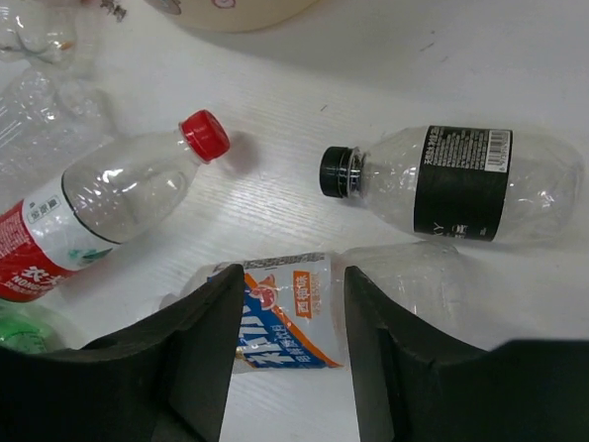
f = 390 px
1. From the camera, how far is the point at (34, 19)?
29.6 centimetres.
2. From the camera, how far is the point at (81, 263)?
27.1 centimetres.
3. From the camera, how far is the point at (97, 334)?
30.6 centimetres.
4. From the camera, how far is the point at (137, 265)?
30.3 centimetres.
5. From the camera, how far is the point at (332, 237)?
26.7 centimetres.
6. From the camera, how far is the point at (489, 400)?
3.7 centimetres.
